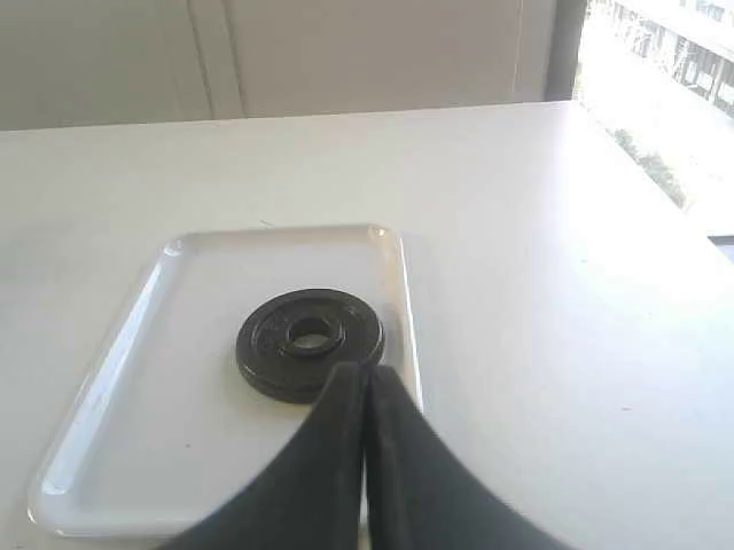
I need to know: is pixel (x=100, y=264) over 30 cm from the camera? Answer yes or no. yes
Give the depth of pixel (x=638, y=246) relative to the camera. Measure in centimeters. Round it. ~45 cm
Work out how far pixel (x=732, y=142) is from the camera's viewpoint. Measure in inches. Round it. ~46 in
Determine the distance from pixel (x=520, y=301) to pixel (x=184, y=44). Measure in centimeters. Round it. ~64 cm
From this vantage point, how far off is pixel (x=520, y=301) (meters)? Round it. ~0.41 m
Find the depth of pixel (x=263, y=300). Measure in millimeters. ~422 mm
